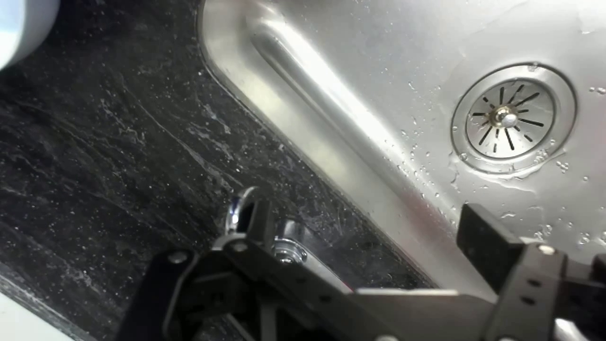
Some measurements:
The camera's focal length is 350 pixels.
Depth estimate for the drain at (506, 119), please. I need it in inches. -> About 13.4 inches
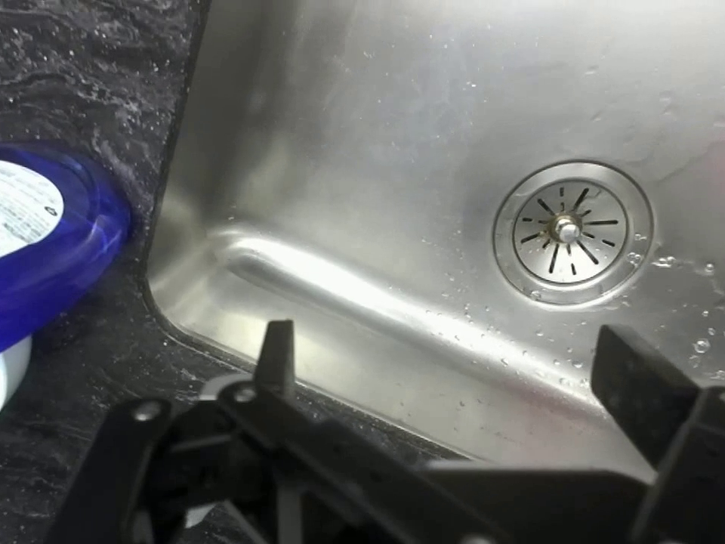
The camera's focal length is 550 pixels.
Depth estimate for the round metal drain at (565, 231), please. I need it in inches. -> About 16.6 inches
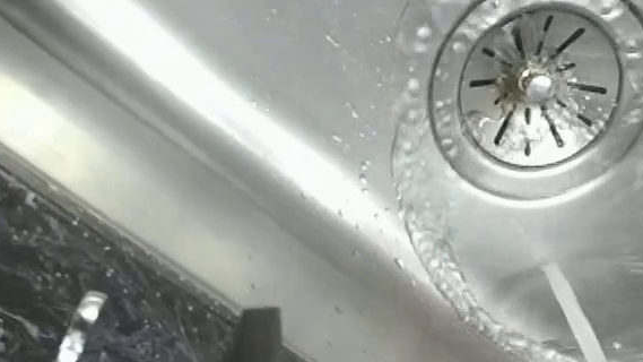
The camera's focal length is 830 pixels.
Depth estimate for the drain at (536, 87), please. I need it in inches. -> About 15.9 inches
